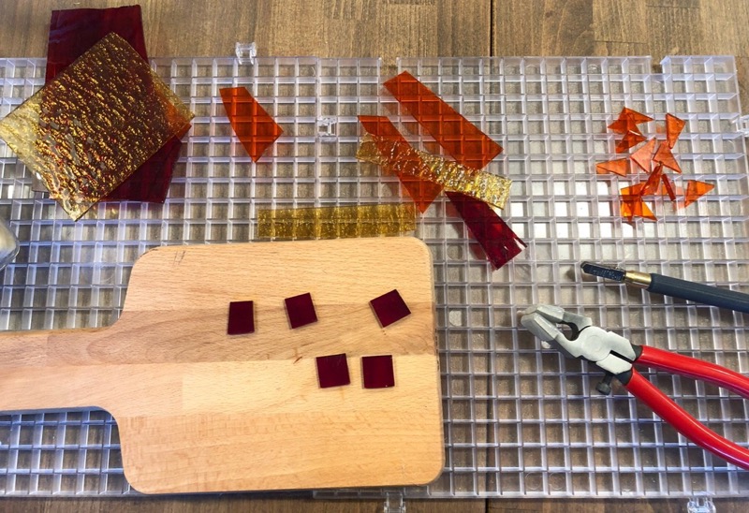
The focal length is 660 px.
**Estimate, in the real 3D scene, the distance from the metal plier jaw @ (580,338) to the gold glitter glass piece @ (336,222). No need to be exact.**
~19cm

**camera to the metal plier jaw distance pls
No need to be exact.**
~43cm

**Can you estimate how far the orange stained glass piece @ (443,122) is from the surface at (672,210)? No need to be exact.**
~18cm

**How far away from the viewer does the orange stained glass piece @ (443,122) sit? No need to be exact.**
~49cm

**distance from camera to the gold glitter glass piece @ (336,222)? No need to be exact.**
~48cm

